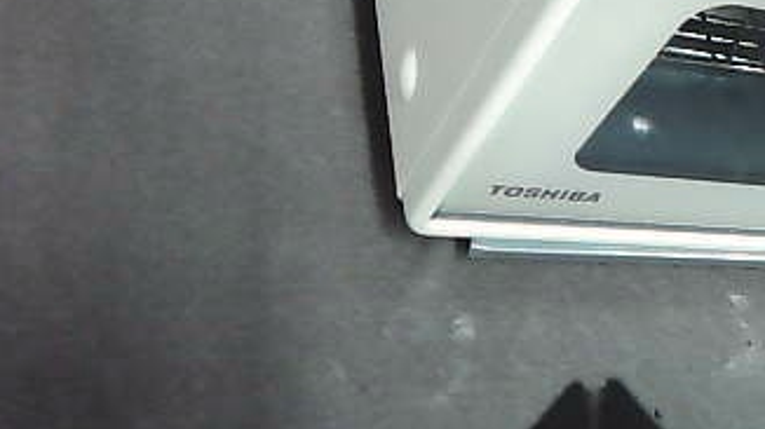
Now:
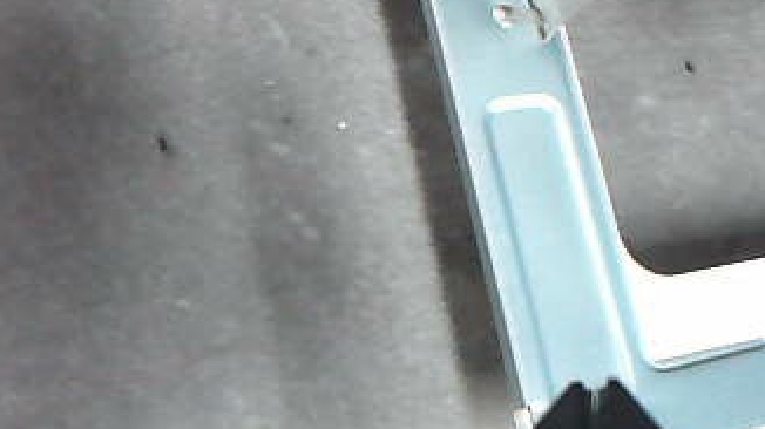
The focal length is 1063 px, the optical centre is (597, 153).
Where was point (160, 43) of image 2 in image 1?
[253, 379]
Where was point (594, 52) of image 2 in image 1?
hidden
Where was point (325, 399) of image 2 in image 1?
out of view
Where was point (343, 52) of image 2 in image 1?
[386, 391]
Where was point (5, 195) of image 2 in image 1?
out of view
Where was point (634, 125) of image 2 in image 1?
out of view
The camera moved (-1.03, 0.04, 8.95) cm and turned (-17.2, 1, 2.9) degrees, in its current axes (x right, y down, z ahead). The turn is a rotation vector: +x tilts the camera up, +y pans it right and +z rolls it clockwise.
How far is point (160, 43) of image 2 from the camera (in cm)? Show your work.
In image 1: (253, 379)
Lens distortion: small
Without the rotation = (253, 379) rotated by (17.2, -1, -2.9) degrees = (243, 74)
Shift in x = 243 - 160 = 83 px
Pixels from centre = 243 - 597 = -354 px
Depth = (focal length · move right - pixels from centre · move ahead) / shift = (1063 · (-1.03) - (-354) · 8.95) / 83 = (-1094.89 - (-3168.3)) / 83 = 2073.41 / 83 = 25.0 cm
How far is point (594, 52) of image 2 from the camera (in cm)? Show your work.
In image 1: hidden, so can't triangulate
Depth by eye ≈ 30.8 cm
